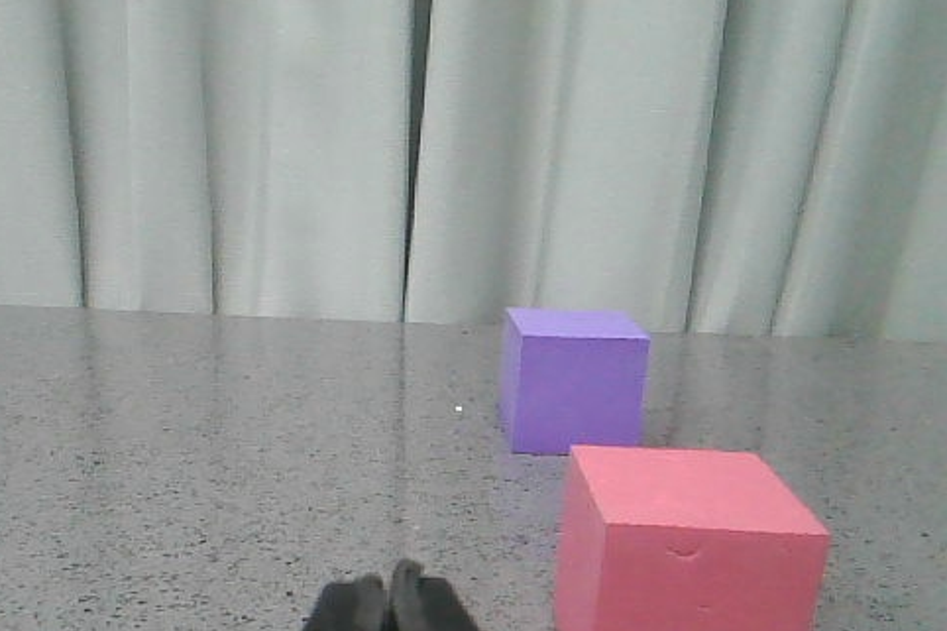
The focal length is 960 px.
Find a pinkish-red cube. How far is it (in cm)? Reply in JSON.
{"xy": [688, 580], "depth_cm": 26.1}
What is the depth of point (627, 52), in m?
0.66
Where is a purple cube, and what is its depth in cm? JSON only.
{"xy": [572, 378], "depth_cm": 45.8}
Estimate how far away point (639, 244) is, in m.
0.70
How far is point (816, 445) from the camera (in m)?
0.50
